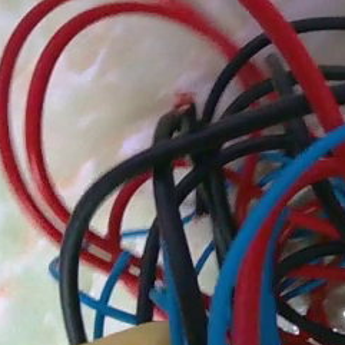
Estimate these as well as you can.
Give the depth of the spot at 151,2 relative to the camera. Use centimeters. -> That's 14.8 cm.
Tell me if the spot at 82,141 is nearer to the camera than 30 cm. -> Yep.
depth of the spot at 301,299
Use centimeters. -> Roughly 14.4 cm.
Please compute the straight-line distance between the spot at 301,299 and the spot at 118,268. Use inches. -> Roughly 2.1 in in a straight line.
